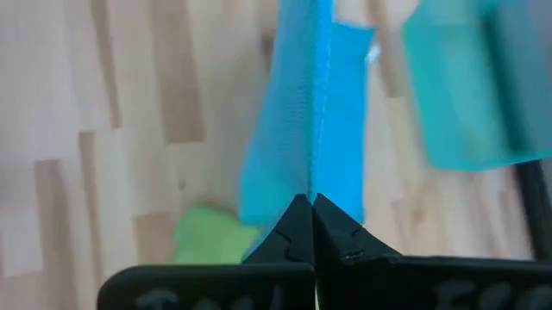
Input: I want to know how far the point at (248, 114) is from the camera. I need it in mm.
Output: About 353 millimeters
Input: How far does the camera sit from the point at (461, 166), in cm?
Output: About 38.3 centimeters
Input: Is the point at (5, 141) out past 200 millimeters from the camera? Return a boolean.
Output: True
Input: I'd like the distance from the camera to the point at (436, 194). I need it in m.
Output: About 0.419 meters
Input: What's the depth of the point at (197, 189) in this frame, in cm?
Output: About 32.8 centimeters
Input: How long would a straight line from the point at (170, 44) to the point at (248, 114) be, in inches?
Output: About 5.0 inches
